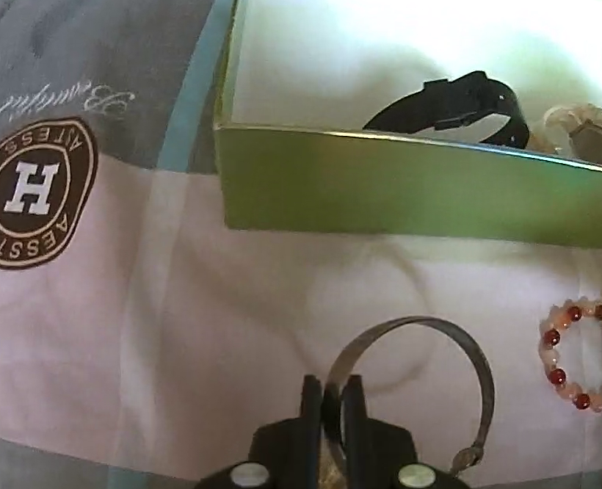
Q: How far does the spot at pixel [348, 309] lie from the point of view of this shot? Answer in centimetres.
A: It's 18.3 cm away.
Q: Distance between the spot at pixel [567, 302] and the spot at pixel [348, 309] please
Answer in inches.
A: Around 4.4 in, point to point.
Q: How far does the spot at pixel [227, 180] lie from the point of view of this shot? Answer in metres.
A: Approximately 0.155 m.
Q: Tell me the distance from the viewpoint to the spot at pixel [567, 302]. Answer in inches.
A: Roughly 7.7 in from the viewpoint.
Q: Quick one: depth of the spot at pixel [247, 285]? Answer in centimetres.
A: It's about 18.4 cm away.
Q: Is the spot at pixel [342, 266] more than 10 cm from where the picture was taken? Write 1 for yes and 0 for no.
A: 1
